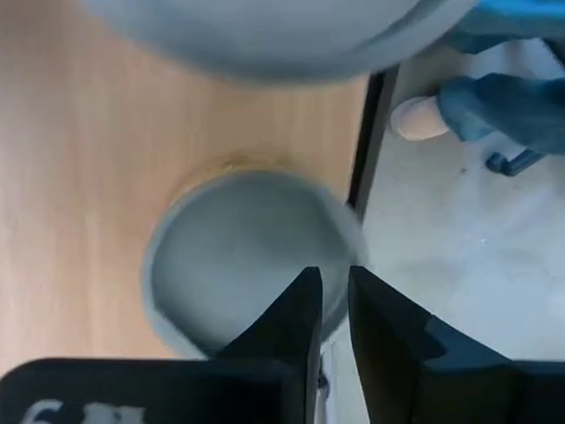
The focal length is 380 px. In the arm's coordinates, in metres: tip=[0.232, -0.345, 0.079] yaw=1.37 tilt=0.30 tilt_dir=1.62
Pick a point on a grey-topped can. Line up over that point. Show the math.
Grey-topped can: at (251, 252)
Where the gripper would land: (300, 247)
Gap right in the image ≈ -0.017 m
Gap up in the image ≈ -0.001 m
Image right, in the arm's axes = (cos(yaw), sin(yaw)) = (cos(1.37), sin(1.37)) = (0.199, 0.980)
Image up, in the arm's axes = (-sin(yaw), cos(yaw)) = (-0.980, 0.199)
Move = gap right * image right + gap up * image up = -0.017 * (0.199, 0.980) + (-0.001) * (-0.980, 0.199) = (-0.002, -0.017) m
New position = tip + move = (0.232, -0.345) + (-0.002, -0.017) = (0.230, -0.362) m
Distance to move = sqrt((-0.002)^2 + (-0.017)^2) = 0.017 m
Lined up before the move (within 0.02 m)? 0.017 < 0.02, so yes
